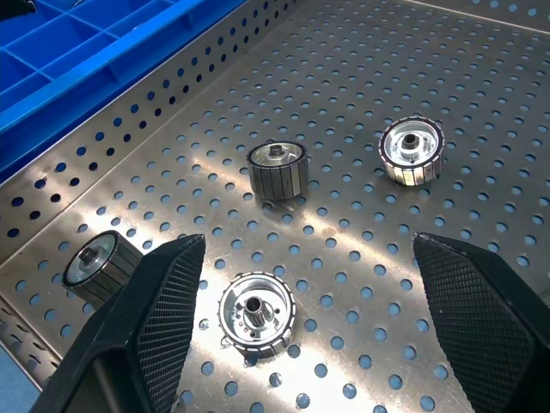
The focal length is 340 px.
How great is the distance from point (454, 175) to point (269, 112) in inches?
5.87

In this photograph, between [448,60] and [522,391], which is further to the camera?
[448,60]

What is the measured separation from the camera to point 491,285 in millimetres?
68

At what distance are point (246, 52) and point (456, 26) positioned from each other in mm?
205

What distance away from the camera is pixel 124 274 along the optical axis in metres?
0.174

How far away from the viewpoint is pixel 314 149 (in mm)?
260

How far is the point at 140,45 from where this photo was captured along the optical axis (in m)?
0.244

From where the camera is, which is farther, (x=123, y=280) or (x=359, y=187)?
(x=359, y=187)

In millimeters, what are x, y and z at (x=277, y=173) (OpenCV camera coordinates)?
(4, -19, 211)

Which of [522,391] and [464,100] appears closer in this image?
[522,391]

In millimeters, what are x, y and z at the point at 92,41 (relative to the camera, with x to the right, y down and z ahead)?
(-144, -131, 272)

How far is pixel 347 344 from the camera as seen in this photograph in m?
0.184

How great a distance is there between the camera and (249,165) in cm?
21.9

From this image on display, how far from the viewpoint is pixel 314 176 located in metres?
0.246

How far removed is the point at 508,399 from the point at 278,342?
123mm

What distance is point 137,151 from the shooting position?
27.1 cm

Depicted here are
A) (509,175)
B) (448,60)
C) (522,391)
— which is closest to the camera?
(522,391)

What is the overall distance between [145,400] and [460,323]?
6.9 centimetres

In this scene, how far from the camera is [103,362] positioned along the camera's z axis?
0.055 meters

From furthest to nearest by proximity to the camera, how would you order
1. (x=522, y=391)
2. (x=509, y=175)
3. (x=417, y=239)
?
(x=509, y=175) → (x=417, y=239) → (x=522, y=391)

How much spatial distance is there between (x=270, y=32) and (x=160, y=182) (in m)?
0.201

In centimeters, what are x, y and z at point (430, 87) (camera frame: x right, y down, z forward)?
(13.5, -9.9, 28.5)

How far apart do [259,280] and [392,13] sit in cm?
32.4
